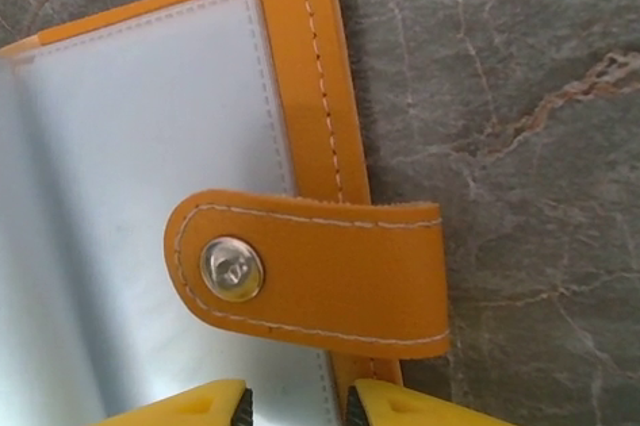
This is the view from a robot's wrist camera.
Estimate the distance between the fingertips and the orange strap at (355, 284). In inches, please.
1.3 inches
